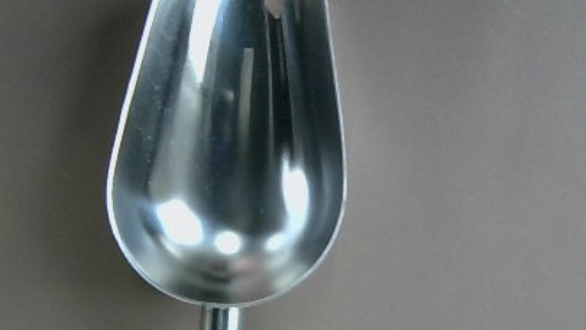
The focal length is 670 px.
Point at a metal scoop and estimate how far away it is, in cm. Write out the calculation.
Location: (227, 172)
Opposite edges: (111, 220), (319, 262)
Apparent span = √((319 - 111)² + (262 - 220)²) = 212 px
Real span ≈ 8.7 cm
Distance from the camera = focal length × real span / apparent span = 670 × 8.7 / 212 = 27.5 cm
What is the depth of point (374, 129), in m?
0.310
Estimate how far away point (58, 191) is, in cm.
31.7
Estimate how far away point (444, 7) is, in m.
0.299
